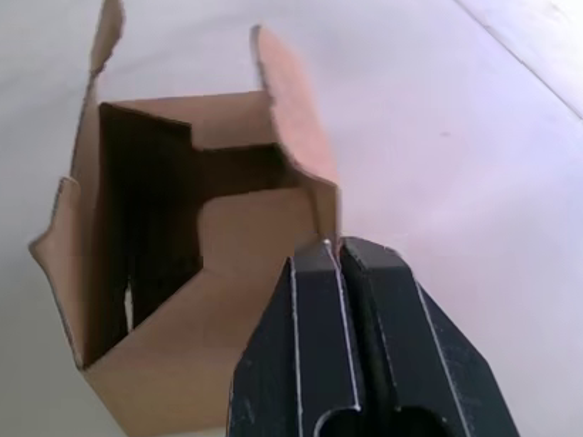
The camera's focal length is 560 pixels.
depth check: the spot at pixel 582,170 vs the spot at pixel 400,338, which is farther The spot at pixel 582,170.
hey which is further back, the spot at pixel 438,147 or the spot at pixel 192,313 The spot at pixel 438,147.
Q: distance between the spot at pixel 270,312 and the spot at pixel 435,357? Roughly 0.02 m.
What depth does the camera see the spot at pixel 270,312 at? Roughly 0.07 m.
